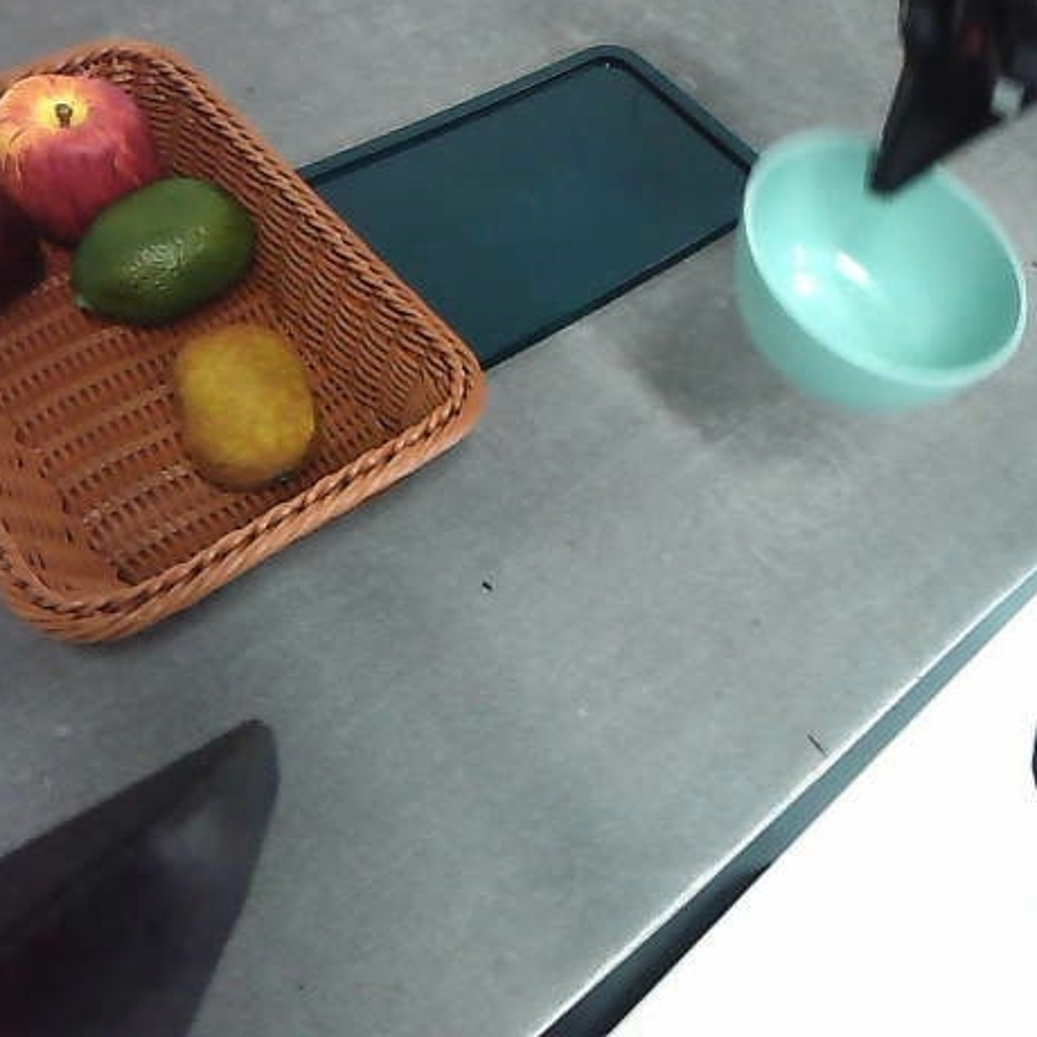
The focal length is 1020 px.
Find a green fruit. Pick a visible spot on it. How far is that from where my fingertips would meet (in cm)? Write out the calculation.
Where the fingertips would meet: at (667, 742), depth ≈ 12.3 cm
Green fruit: at (174, 242), depth ≈ 45.5 cm
Forward = object depth - fingertip depth = 45.5 - 12.3 = 33.2 cm
Right of the fingertips ≈ -21.5 cm
Down from the fingertips ≈ -14.2 cm
Straight-line distance = √(forward² + right² + down²) = √(33.2² + (-21.5)² + (-14.2)²) = 42.0 cm
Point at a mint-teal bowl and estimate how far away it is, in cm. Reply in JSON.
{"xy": [884, 303], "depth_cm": 50.0}
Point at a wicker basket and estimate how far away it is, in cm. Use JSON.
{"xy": [68, 485], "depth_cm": 43.7}
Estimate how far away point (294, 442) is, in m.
0.43
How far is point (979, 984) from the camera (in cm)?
39.5
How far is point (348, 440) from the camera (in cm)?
47.0
